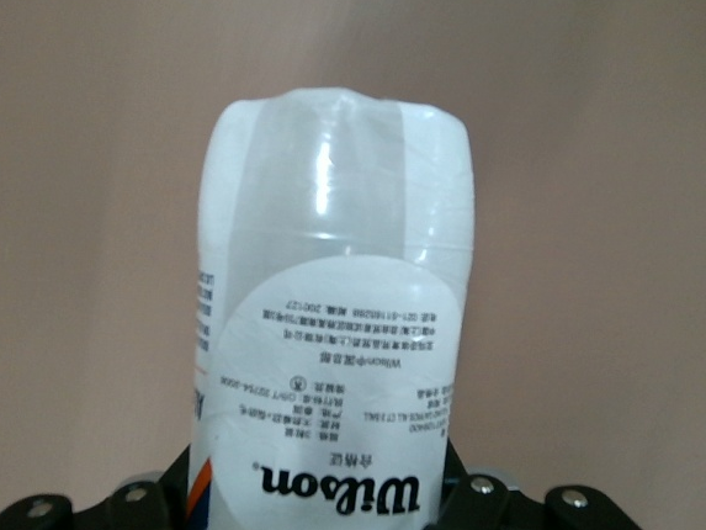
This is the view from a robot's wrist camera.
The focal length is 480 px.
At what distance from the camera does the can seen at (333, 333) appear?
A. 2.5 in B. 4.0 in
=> B
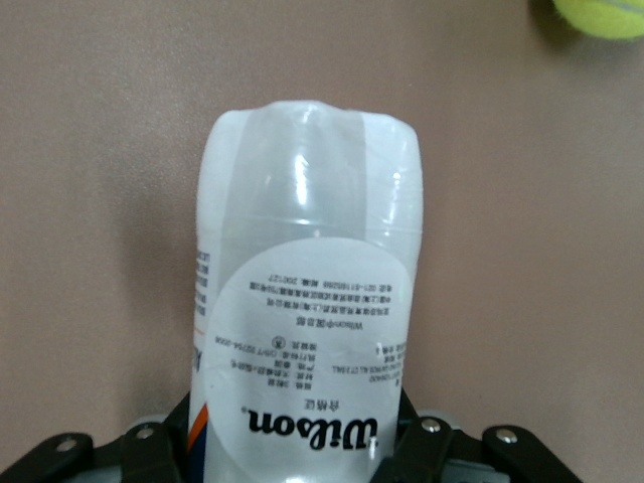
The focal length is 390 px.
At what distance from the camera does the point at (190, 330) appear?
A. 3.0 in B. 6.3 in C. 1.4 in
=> B
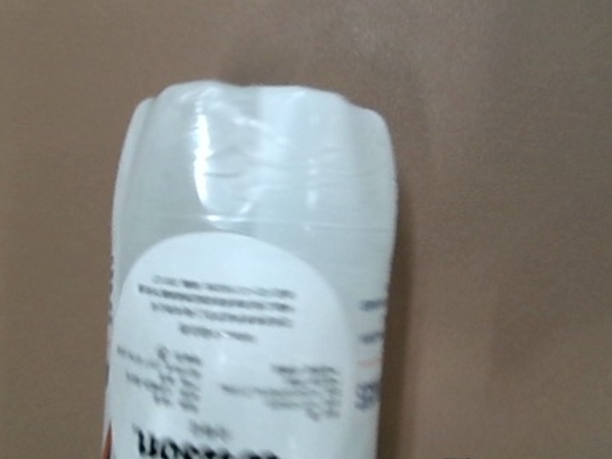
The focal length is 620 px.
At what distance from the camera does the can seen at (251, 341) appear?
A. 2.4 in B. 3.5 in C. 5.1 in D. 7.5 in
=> C
